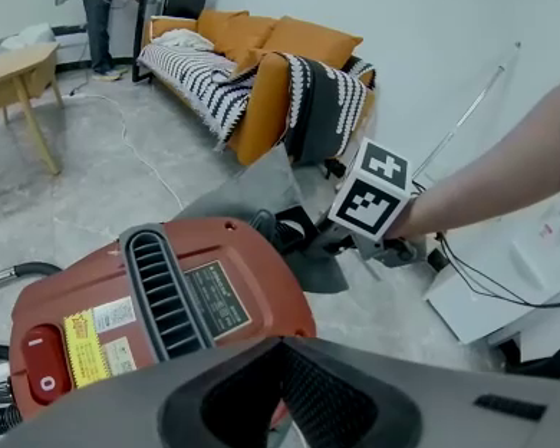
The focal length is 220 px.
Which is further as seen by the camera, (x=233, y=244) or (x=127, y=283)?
(x=233, y=244)

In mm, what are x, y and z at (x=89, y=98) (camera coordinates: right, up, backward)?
(-1375, 936, -1151)

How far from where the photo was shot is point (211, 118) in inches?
31.62

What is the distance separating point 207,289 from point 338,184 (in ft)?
4.183

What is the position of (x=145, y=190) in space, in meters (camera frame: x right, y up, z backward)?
(-0.526, 0.137, -0.769)

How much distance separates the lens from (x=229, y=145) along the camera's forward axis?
82.1 cm

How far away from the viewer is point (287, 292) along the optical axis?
17.8cm

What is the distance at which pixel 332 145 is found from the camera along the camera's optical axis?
91.1 centimetres

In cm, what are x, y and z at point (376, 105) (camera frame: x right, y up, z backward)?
(51.1, 62.8, -102.3)

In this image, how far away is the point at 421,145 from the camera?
0.934 metres

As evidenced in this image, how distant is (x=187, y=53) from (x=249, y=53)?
2.437ft

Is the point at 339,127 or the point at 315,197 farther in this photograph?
the point at 315,197

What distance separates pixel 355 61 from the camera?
91.8 centimetres

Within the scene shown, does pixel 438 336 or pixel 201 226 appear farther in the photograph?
pixel 438 336

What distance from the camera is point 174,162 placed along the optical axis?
0.932 metres

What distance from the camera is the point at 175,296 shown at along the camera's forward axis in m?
0.115

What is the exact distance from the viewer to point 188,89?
87.6cm

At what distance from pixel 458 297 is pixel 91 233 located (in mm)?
1389

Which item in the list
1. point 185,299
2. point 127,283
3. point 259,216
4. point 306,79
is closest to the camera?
point 185,299

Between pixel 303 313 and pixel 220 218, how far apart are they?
0.393 ft

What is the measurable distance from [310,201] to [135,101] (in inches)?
56.05

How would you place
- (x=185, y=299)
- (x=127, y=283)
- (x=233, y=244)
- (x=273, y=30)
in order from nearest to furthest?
(x=185, y=299)
(x=127, y=283)
(x=233, y=244)
(x=273, y=30)

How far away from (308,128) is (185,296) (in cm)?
74.0
